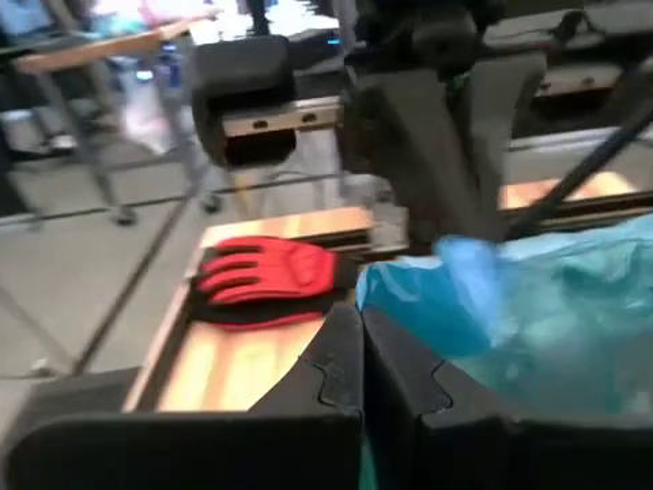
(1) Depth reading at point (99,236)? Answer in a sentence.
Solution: It's 2.63 metres away.
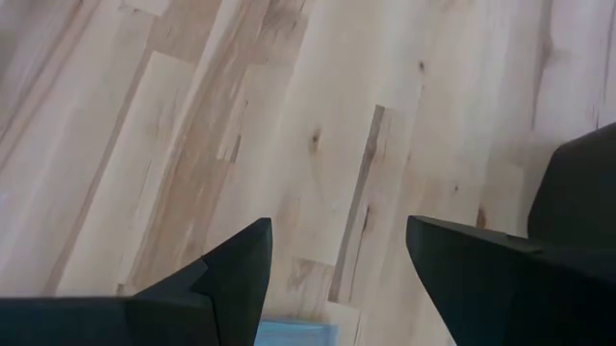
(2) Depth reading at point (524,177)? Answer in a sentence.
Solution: It's 0.33 metres away.
